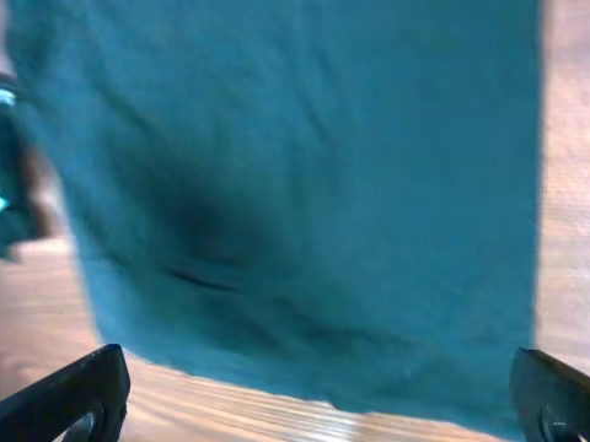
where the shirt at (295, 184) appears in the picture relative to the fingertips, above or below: Above.
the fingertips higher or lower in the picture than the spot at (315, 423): Higher.
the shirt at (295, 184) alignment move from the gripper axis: Left by 0.029 meters; down by 0.040 meters.
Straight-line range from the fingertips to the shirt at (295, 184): 0.247 meters.
